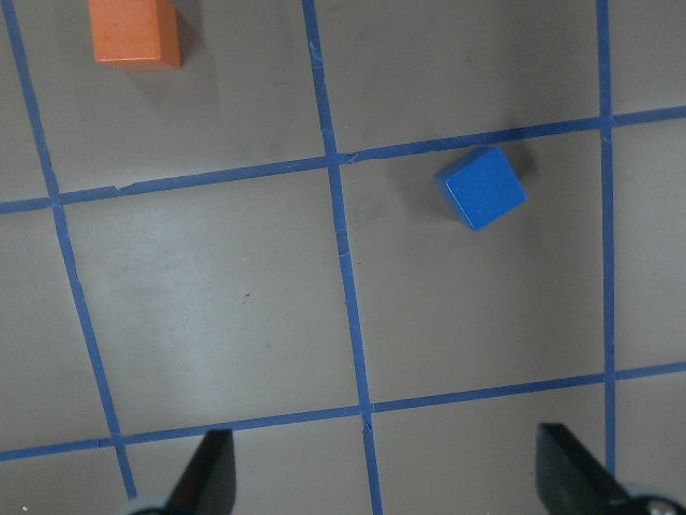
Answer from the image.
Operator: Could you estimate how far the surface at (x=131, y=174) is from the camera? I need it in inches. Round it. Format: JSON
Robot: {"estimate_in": 17}
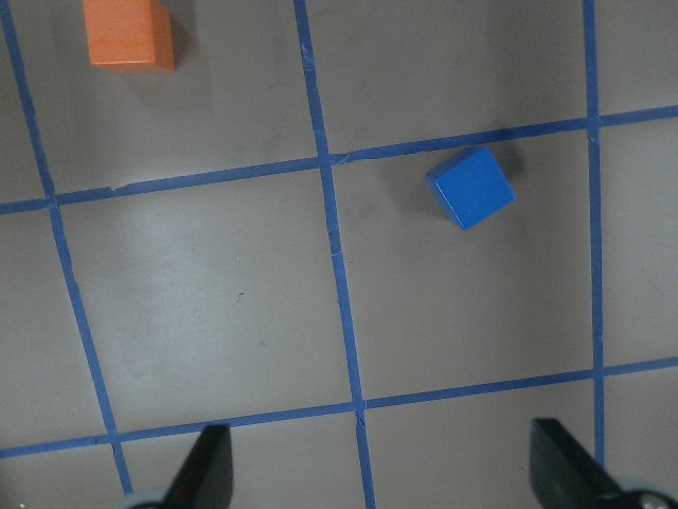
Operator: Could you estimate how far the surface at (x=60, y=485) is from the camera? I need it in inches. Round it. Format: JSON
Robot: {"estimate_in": 20}
